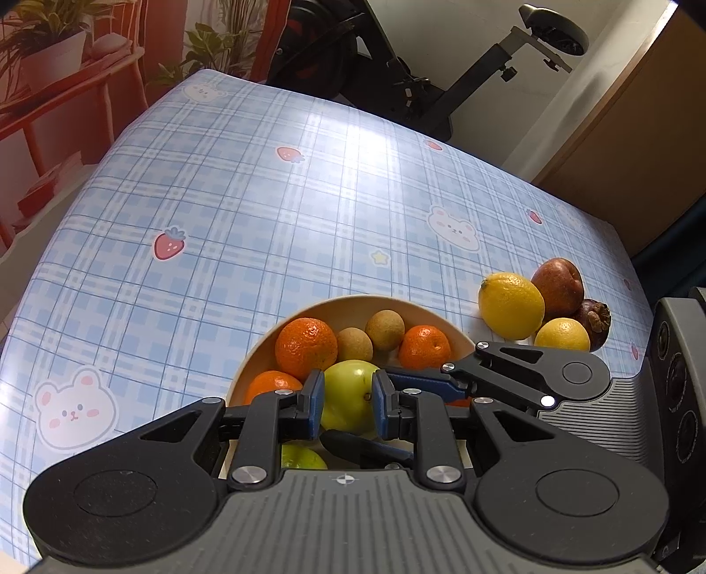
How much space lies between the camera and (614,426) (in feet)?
0.342

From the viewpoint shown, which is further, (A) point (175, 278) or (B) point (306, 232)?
(B) point (306, 232)

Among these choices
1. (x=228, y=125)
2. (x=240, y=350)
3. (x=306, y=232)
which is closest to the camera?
(x=240, y=350)

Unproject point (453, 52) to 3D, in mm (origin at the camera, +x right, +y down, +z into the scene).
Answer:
(396, -906, 912)

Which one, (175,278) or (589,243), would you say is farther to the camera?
(589,243)

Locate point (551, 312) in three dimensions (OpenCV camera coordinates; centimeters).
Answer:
(20.7, 1.2, 28.6)

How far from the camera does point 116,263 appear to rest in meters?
0.201

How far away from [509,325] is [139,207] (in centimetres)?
32.2

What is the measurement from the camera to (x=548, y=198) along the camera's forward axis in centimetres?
48.0

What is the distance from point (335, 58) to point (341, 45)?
0.052 m

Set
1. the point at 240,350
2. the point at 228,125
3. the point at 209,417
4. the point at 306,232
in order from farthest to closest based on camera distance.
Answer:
the point at 228,125
the point at 306,232
the point at 240,350
the point at 209,417

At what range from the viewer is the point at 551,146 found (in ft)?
2.167

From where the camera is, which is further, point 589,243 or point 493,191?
point 589,243

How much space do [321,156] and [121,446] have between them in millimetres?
325

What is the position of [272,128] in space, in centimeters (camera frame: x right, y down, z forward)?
(-8.1, -19.1, 32.7)

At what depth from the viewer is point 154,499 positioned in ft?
0.157

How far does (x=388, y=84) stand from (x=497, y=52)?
1.195ft

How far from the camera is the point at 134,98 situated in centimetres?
52.7

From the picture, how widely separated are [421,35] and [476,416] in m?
1.326

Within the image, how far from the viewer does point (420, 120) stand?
91.7 cm

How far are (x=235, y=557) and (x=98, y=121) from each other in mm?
790

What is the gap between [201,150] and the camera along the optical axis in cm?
27.9

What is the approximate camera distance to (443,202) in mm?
350
